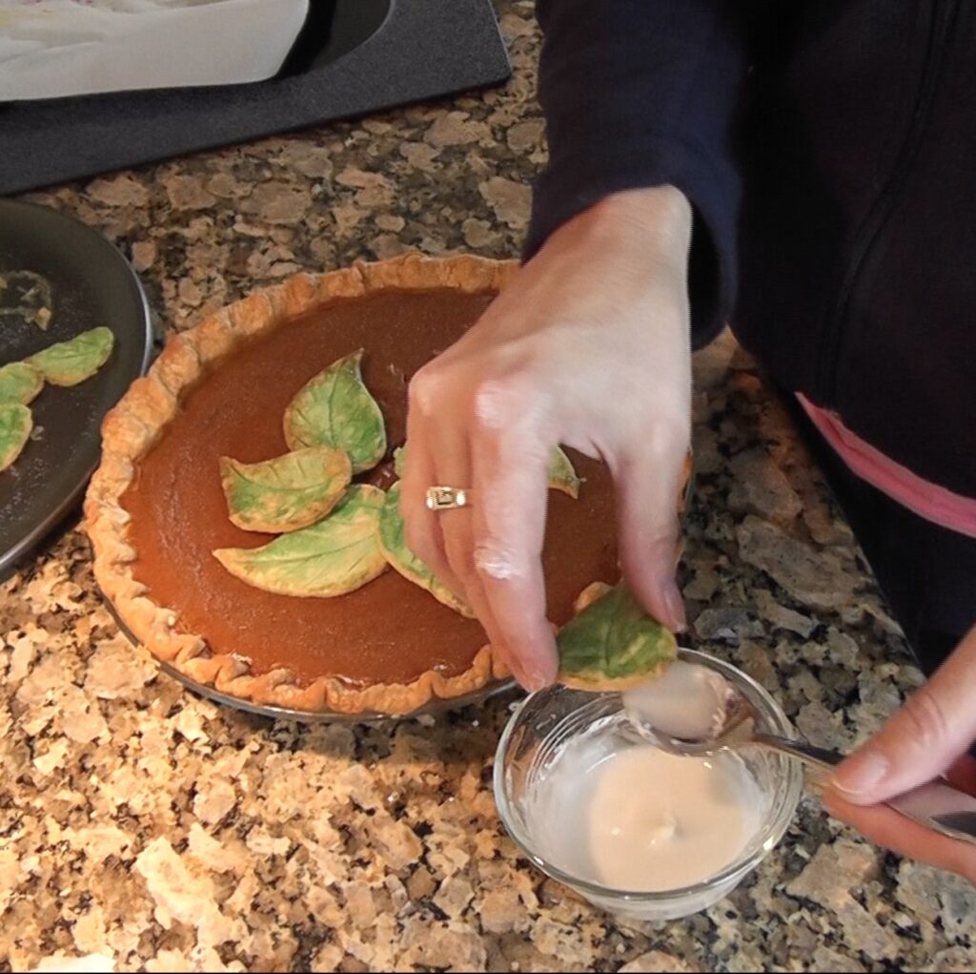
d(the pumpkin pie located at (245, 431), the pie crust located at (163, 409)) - 3.8 cm
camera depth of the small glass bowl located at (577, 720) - 62.8 cm
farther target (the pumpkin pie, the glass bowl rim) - the pumpkin pie
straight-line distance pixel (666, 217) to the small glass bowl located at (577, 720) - 17.9 cm
